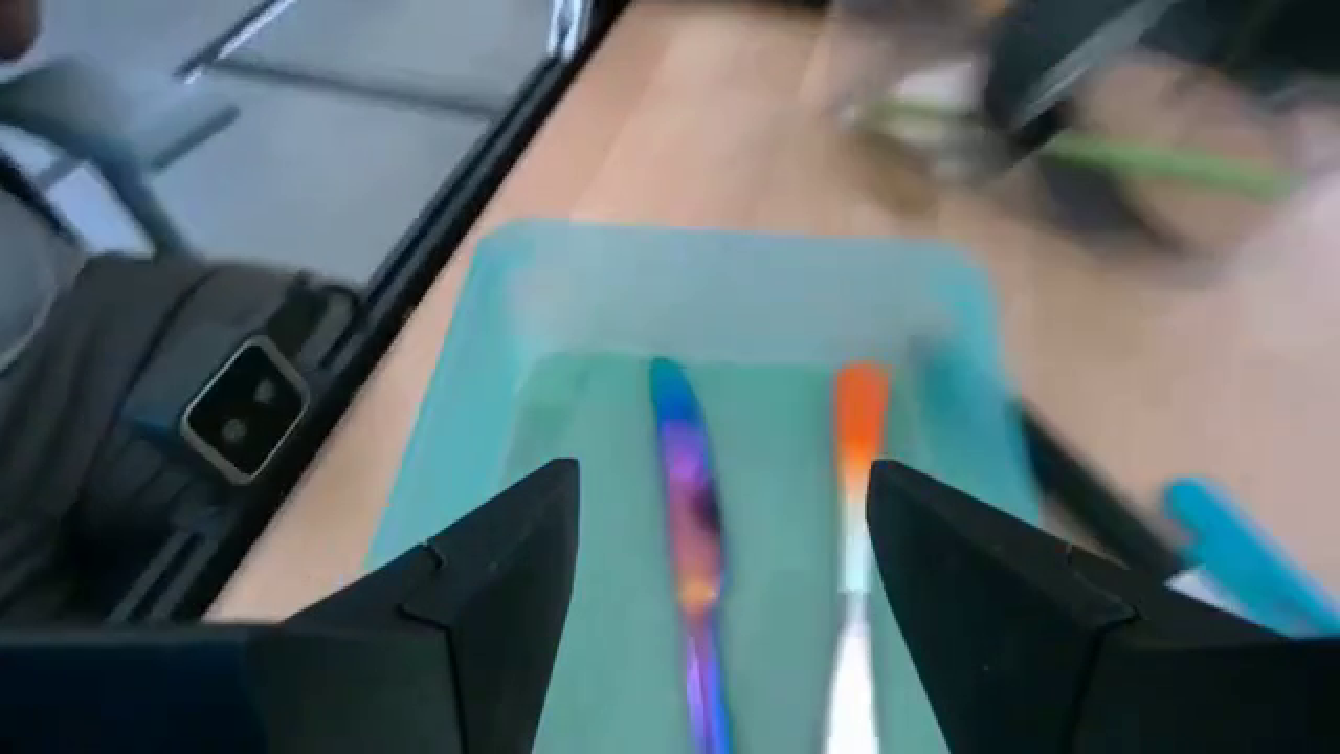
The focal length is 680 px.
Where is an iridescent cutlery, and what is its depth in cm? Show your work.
Pixel: (687, 522)
Endpoints: (671, 559), (723, 553)
Size in pixels = √((723 − 671)² + (559 − 553)²) = 52 px
True size ≈ 1.9 cm
Depth = focal length × true size ÷ size in pixels = 680 × 1.9 ÷ 52 = 24.8 cm
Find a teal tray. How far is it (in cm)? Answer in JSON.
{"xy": [472, 453], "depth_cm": 25.5}
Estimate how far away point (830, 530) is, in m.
0.26
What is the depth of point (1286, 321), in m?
0.31
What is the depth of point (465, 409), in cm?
24.5
